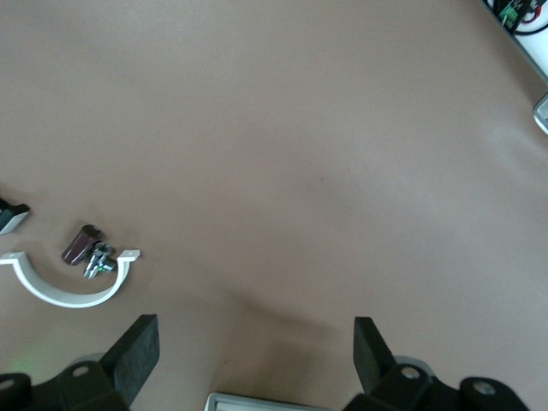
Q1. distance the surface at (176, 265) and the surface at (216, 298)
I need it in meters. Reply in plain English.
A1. It's about 0.089 meters.

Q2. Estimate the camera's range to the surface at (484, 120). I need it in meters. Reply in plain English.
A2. 0.489 meters.

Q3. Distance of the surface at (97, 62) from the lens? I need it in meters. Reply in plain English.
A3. Roughly 0.419 meters from the viewpoint.

